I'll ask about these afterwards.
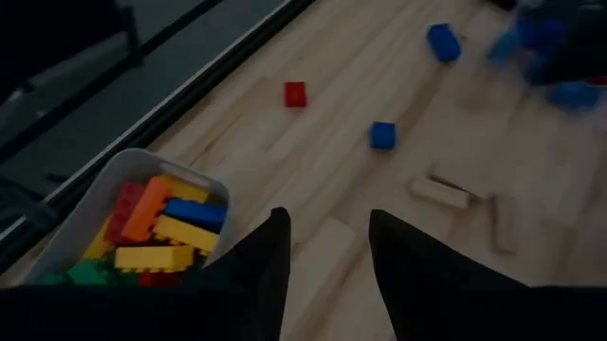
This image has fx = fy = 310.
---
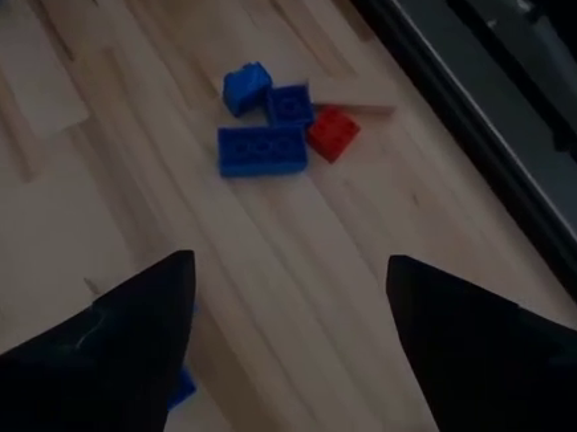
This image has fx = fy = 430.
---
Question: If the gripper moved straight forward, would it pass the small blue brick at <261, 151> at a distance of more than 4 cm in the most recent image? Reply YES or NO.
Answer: NO

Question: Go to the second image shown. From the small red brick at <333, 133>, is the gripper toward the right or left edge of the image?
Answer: left

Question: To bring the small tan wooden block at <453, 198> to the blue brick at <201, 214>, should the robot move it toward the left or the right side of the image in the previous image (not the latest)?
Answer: left

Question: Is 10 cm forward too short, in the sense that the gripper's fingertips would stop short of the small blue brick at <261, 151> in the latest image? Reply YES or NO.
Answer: YES

